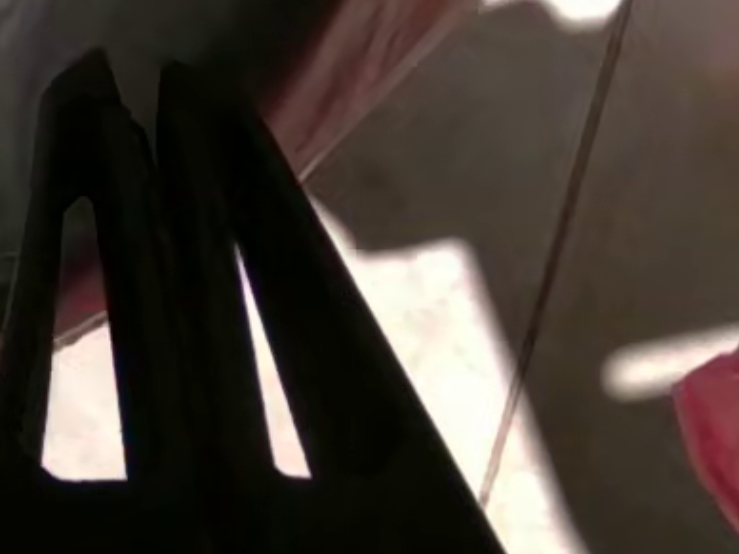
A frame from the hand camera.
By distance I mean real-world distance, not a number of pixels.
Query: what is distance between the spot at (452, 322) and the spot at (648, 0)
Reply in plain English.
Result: My estimate is 0.120 metres.
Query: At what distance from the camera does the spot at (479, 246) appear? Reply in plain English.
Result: Around 0.423 metres.
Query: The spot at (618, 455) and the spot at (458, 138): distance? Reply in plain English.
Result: Best guess: 0.122 metres.
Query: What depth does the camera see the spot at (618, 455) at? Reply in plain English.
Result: Approximately 0.450 metres.
